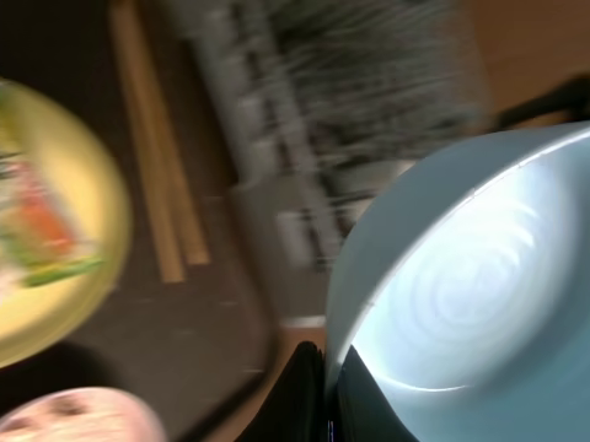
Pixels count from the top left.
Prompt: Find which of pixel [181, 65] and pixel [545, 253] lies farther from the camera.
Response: Pixel [181, 65], by depth.

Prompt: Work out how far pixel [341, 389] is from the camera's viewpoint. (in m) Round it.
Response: That's 0.07 metres.

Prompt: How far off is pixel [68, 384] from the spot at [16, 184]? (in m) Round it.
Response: Somewhere around 0.14 metres.

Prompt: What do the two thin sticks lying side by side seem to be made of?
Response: Probably wood

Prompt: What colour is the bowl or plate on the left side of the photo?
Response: It is a pale yellow.

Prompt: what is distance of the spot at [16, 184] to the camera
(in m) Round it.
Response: The camera is 0.28 metres from the spot at [16, 184].

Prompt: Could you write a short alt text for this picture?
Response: A blurry close-up from a gripper camera shows a rounded vessel in front of a dark tray with tableware and a pair of thin sticks.

